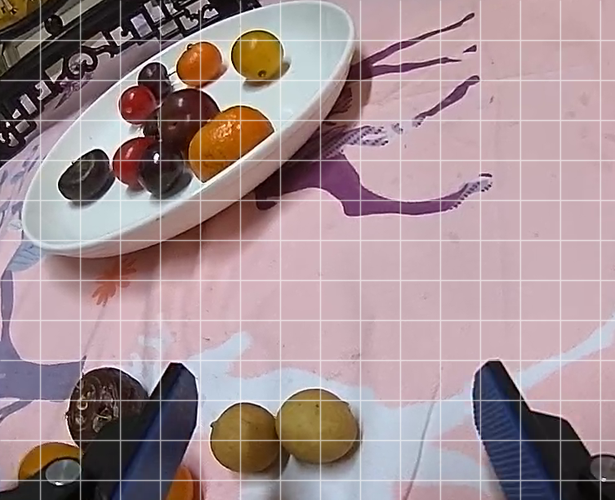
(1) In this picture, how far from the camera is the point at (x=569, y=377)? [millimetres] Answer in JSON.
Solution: {"value_mm": 138}
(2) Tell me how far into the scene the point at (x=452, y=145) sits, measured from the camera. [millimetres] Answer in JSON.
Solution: {"value_mm": 226}
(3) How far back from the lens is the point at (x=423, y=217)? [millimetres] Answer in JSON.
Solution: {"value_mm": 206}
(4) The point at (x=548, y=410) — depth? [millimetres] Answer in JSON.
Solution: {"value_mm": 135}
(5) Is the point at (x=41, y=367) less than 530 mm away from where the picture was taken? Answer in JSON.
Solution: {"value": true}
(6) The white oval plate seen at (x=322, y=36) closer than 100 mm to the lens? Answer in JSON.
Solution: {"value": false}
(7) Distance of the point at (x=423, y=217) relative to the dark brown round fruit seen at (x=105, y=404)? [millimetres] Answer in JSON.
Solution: {"value_mm": 152}
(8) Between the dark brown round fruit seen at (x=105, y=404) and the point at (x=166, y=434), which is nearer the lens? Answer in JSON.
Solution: {"value": "point at (x=166, y=434)"}
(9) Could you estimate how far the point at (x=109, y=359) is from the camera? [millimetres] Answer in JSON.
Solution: {"value_mm": 228}
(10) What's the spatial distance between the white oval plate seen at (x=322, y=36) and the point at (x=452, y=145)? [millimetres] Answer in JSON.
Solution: {"value_mm": 146}
